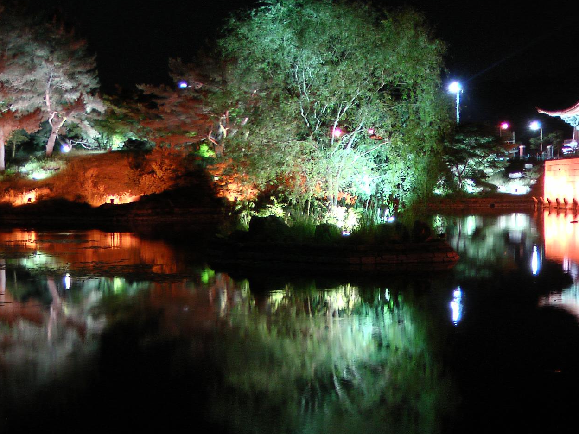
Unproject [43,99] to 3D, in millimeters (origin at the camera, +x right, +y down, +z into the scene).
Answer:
(-13998, -6693, 40220)

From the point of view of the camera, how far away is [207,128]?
121 feet

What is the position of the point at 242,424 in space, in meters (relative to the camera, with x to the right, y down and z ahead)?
(-0.33, 1.48, 4.98)

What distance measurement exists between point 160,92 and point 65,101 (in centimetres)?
744

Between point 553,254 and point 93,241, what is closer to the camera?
point 553,254

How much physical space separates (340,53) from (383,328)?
915 cm

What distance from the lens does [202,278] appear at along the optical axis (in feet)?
41.1

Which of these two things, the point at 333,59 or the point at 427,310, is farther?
the point at 333,59

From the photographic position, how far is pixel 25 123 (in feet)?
124

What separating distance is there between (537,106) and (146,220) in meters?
29.3

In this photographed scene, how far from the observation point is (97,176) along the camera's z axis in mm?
36904

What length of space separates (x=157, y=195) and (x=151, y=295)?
23.6 metres

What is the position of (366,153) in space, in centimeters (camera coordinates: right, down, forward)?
(181, -148, 1607)

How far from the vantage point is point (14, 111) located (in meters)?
39.5

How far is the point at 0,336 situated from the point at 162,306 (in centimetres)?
228

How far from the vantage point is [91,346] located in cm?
739

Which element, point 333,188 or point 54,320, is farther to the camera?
point 333,188

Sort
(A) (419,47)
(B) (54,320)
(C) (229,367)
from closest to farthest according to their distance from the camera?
(C) (229,367) → (B) (54,320) → (A) (419,47)

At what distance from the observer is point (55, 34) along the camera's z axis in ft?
132

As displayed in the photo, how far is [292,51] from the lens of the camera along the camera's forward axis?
51.9ft

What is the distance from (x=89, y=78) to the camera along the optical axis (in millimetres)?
41251

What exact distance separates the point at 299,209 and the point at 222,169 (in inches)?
305

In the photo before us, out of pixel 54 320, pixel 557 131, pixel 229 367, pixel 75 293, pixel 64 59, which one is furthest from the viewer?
pixel 557 131
